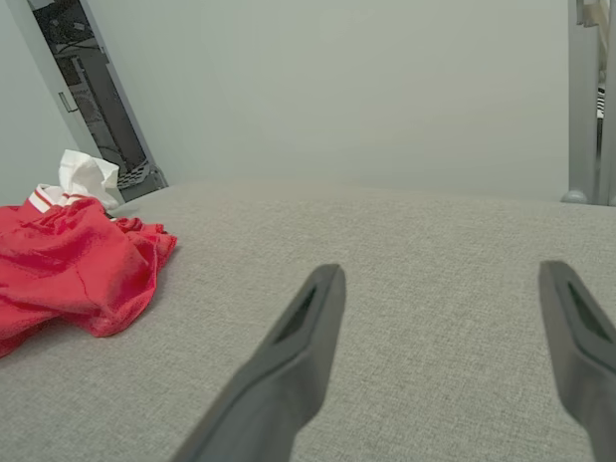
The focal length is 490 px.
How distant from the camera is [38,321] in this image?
0.38 m

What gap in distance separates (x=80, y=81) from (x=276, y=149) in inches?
50.07

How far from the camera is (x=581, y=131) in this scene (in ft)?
2.00

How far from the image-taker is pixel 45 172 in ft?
3.08

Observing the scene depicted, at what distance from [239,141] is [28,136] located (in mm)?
343

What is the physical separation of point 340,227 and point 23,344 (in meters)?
0.25

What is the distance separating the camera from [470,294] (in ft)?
0.98

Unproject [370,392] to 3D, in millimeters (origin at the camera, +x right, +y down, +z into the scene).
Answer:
(32, 84, 254)

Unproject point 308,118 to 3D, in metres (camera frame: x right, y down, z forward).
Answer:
(0.004, -0.199, 0.900)

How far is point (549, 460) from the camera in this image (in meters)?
0.19

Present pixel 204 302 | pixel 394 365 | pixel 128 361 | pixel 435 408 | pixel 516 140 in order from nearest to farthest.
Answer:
pixel 435 408, pixel 394 365, pixel 128 361, pixel 204 302, pixel 516 140

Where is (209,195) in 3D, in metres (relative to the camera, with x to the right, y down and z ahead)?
(-0.109, -0.040, 0.601)

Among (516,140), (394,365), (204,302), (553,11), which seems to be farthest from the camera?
(516,140)

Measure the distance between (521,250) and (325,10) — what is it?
1.892 ft

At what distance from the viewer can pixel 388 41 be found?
726 mm

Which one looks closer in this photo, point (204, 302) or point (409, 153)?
point (204, 302)

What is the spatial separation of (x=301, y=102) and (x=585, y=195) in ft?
1.67

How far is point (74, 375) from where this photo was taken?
350 mm

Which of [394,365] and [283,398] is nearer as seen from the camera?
[283,398]

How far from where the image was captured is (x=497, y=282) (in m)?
0.30

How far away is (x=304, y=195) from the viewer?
1.725 ft

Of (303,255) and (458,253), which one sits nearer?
(458,253)

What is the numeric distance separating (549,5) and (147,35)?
776mm
